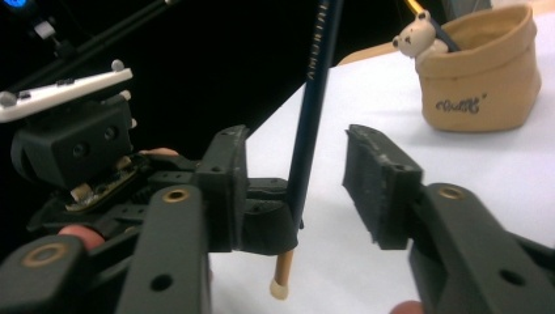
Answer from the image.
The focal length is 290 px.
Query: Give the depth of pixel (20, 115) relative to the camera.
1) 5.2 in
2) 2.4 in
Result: 1)
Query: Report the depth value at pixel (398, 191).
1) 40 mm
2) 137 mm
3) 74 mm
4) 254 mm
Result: 3)
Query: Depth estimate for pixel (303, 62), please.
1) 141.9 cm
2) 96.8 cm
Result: 1)
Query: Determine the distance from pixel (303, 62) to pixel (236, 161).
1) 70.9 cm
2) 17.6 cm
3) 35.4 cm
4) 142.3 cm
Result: 4)
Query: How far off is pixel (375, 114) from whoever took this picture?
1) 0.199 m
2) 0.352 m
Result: 2)
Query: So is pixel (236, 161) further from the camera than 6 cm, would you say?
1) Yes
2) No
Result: 1)
